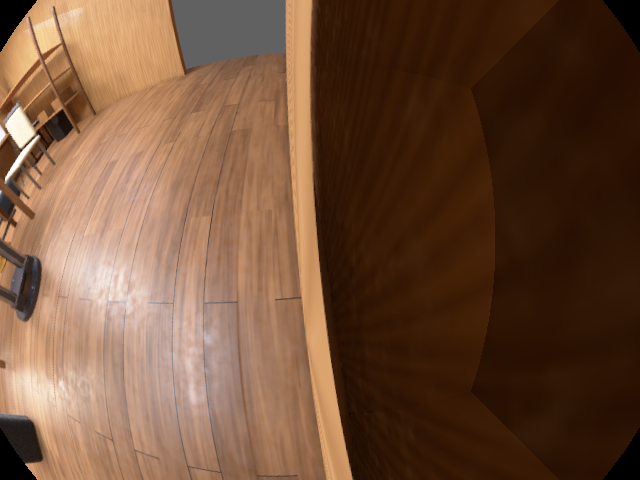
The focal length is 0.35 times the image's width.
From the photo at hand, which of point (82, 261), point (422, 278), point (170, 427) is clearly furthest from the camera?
point (82, 261)

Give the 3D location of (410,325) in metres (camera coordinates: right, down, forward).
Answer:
(0.089, 0.084, 0.196)

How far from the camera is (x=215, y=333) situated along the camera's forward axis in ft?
2.115

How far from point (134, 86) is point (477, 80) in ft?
11.107

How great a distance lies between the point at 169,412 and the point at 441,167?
0.949 meters

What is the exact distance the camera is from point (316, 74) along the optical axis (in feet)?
2.022

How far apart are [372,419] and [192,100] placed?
2.183 meters

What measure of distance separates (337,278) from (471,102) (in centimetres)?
53.7

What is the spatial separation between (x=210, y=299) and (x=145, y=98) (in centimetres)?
245.4

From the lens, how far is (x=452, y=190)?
0.413ft

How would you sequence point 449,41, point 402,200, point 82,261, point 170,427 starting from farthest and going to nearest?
1. point 82,261
2. point 170,427
3. point 402,200
4. point 449,41

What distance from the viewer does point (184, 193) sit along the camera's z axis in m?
0.914

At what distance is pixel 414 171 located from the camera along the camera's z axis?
0.170 m

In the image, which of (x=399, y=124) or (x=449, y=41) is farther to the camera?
(x=399, y=124)

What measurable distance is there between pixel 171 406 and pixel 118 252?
2.350 feet

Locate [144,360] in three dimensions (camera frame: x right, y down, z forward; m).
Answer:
(-0.644, 0.442, 0.555)

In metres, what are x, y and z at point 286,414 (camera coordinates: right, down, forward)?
(-0.103, 0.538, 0.538)

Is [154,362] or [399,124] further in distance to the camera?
[154,362]

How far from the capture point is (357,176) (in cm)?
33.4

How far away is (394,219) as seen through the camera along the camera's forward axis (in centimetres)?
22.2

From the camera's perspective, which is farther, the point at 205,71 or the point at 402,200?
the point at 205,71

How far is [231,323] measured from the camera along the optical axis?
667 millimetres

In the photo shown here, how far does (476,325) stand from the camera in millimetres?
106
